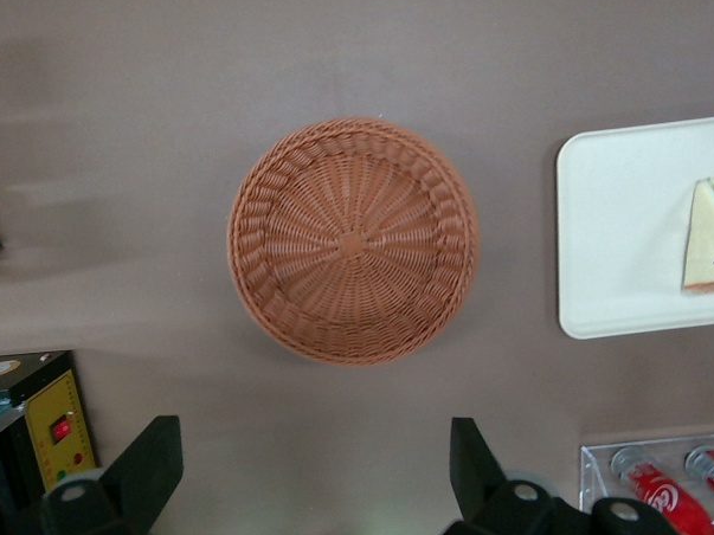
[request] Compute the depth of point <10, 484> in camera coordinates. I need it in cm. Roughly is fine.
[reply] ~50 cm.
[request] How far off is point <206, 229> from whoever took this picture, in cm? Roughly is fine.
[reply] ~58 cm.
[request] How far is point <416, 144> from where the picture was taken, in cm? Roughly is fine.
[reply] ~51 cm.
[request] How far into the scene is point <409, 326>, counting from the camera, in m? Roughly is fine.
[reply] ~0.58 m.
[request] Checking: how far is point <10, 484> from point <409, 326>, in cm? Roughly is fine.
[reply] ~49 cm.
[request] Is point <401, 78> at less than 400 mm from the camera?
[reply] Nope.
